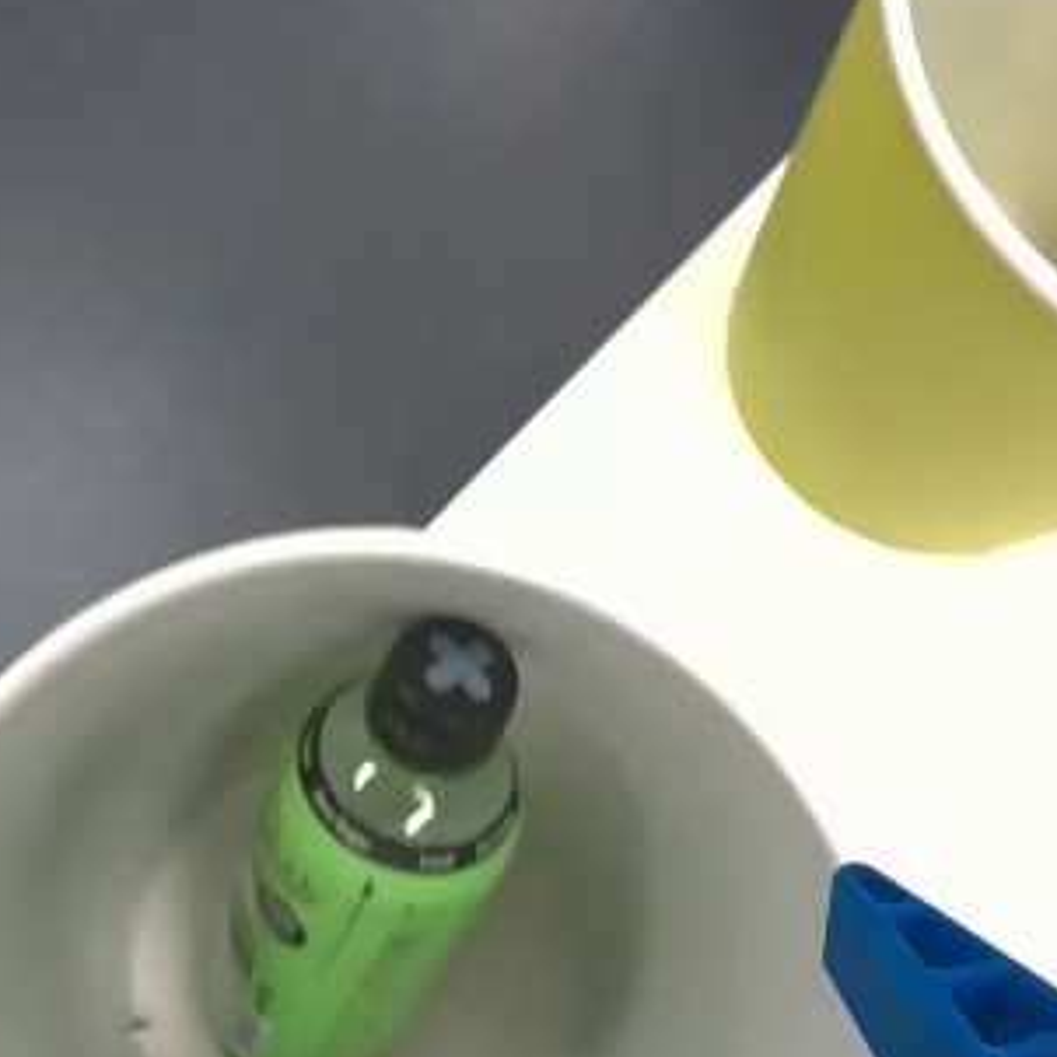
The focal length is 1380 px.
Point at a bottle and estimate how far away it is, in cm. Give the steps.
Location: (386, 827)
Edge pixels: (263, 817), (485, 902)
Size in pixels = √((485 - 263)² + (902 - 817)²) = 238 px
Real size ≈ 5.8 cm
Depth = focal length · real size / size in pixels = 1380 · 5.8 / 238 = 33.6 cm
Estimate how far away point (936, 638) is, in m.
0.507
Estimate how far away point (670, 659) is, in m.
0.269
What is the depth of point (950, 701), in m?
0.501
